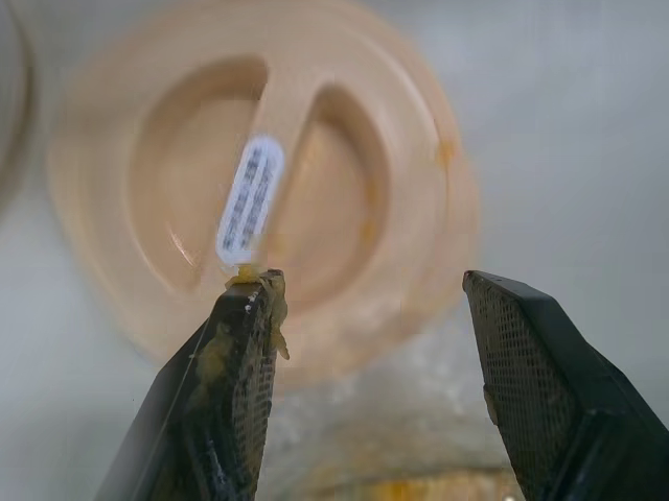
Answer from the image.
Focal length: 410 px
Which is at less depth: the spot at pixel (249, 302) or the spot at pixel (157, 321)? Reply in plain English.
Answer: The spot at pixel (249, 302).
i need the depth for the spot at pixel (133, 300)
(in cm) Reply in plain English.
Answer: About 12.5 centimeters from the camera.
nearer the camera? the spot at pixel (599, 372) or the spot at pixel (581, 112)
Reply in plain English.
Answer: The nearer one is the spot at pixel (599, 372).
